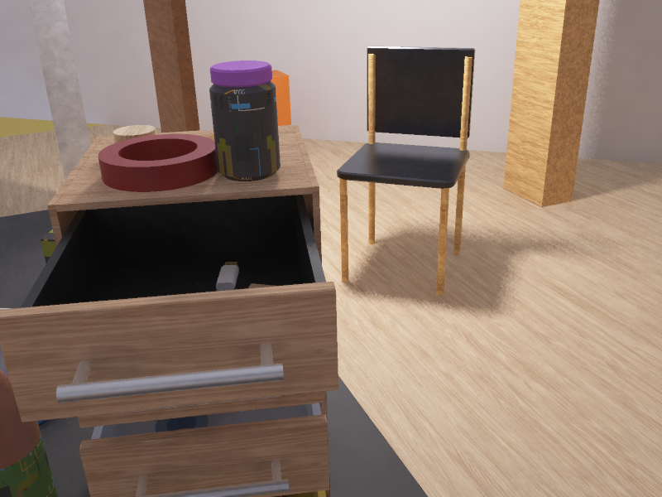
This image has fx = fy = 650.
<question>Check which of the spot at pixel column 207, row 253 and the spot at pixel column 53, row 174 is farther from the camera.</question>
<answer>the spot at pixel column 53, row 174</answer>
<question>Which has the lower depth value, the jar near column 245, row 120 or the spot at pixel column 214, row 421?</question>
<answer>the jar near column 245, row 120</answer>
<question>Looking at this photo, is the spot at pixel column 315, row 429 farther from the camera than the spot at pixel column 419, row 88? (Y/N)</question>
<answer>N</answer>
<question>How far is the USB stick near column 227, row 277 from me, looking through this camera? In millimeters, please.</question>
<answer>around 620 mm</answer>
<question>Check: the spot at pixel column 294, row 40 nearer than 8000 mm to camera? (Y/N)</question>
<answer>Y</answer>
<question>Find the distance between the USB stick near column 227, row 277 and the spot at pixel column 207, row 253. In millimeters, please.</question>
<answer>around 62 mm</answer>
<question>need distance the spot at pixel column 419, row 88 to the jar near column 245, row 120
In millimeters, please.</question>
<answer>around 2097 mm</answer>
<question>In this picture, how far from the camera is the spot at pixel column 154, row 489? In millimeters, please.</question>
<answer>around 609 mm</answer>
